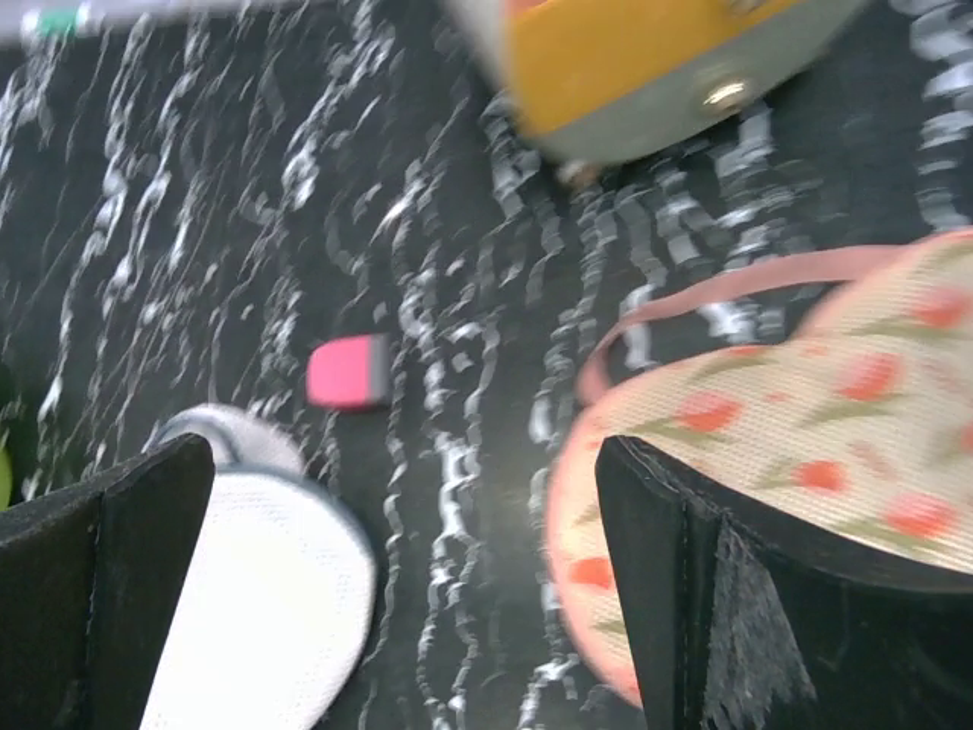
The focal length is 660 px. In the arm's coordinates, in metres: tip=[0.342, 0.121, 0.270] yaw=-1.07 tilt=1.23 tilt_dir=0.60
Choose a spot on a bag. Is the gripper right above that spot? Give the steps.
Bag: pixel (891, 425)
Where the gripper would land: (538, 540)
Offset right in the image ≈ 0.176 m
Offset up in the image ≈ 0.043 m
Image right, in the arm's axes = (cos(yaw), sin(yaw)) = (cos(-1.07), sin(-1.07)) = (0.480, -0.877)
Image up, in the arm's axes = (-sin(yaw), cos(yaw)) = (0.877, 0.480)
Move = offset right × image right + offset up × image up = 0.176 × (0.480, -0.877) + 0.043 × (0.877, 0.480) = (0.122, -0.134) m
New position = tip + move = (0.342, 0.121) + (0.122, -0.134) = (0.464, -0.013) m
Length of the move = √(0.122² + (-0.134)²) = 0.181 m
Lined up (within 0.02 m)? 0.181 ≥ 0.02, so no
